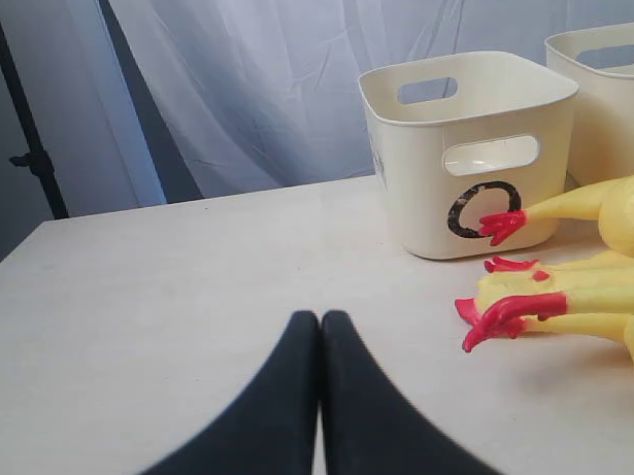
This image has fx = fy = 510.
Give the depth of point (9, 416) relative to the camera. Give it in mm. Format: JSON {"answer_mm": 404}
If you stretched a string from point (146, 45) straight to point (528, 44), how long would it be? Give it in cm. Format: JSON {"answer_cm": 59.7}
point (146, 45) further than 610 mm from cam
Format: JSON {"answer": true}
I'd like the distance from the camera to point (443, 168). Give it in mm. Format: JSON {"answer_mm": 436}
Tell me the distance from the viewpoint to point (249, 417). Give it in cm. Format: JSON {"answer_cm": 7.5}
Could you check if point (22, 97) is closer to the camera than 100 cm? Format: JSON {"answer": true}
